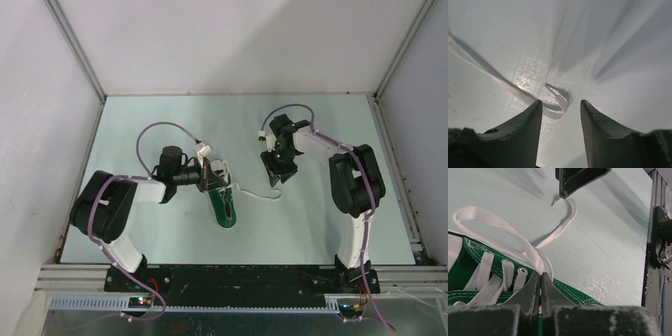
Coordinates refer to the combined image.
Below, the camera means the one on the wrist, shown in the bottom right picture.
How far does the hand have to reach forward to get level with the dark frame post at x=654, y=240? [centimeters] 21.4 centimeters
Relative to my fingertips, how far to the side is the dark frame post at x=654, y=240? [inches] right: 11.3 inches
